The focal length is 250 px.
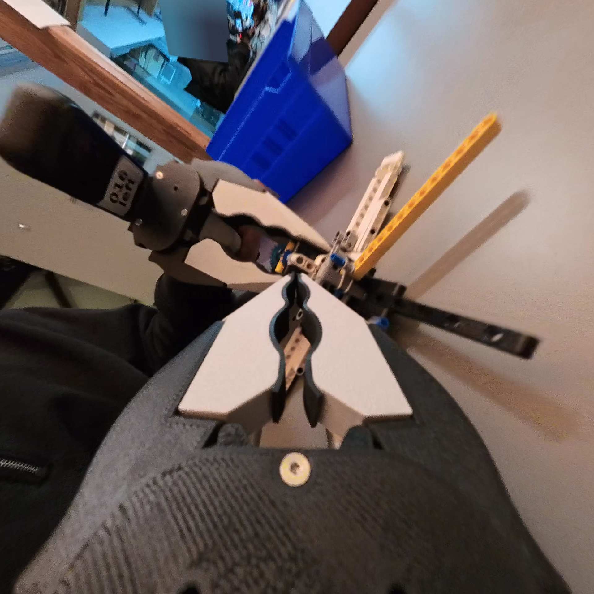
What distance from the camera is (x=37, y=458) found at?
25.9 centimetres

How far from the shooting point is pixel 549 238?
116 mm

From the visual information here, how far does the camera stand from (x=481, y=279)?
131mm

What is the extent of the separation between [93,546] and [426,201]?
17.0cm

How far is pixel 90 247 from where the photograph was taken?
138.74 inches

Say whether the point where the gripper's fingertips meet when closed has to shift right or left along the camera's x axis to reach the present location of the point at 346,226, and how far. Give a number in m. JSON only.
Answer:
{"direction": "right", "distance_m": 0.046}

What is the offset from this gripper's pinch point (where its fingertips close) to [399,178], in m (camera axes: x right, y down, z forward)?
(0.084, -0.083, 0.052)

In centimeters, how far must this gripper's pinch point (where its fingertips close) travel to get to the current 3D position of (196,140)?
174.8

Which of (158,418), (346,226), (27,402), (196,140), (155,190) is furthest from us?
(196,140)

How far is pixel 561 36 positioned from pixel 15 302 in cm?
524.9

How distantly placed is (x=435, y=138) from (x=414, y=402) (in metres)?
0.21

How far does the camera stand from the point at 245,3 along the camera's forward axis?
1.85 meters

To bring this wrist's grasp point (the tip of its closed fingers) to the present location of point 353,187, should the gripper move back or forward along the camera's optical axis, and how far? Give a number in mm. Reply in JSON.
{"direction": "forward", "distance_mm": 95}

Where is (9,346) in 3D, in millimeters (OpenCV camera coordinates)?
(-362, 62, 314)

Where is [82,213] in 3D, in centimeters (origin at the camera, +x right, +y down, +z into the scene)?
(-286.5, -112.3, 333.2)

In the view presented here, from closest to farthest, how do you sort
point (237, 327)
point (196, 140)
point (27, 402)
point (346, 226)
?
point (237, 327), point (346, 226), point (27, 402), point (196, 140)

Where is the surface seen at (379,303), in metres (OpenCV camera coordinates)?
(0.049, 0.004, 0.150)

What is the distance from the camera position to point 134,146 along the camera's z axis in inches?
154.53

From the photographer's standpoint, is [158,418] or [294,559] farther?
[158,418]

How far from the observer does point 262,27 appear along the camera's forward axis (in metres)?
1.13

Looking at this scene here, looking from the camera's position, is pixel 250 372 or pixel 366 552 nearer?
pixel 366 552

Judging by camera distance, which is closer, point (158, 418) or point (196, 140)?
point (158, 418)

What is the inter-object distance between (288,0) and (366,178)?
4.776ft

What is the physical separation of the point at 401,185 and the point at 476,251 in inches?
3.58

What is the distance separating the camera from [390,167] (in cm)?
20.4

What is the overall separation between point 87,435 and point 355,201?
1.316 feet

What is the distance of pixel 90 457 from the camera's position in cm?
28.5
